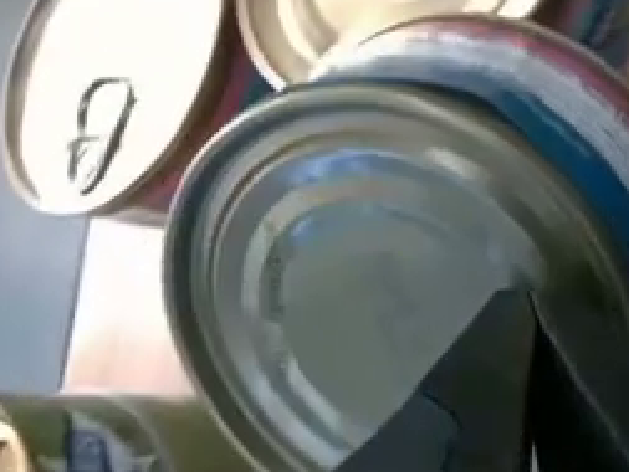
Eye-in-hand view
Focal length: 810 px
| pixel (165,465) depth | 173 mm |
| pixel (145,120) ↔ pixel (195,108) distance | 14 mm |
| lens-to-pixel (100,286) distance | 272 mm |
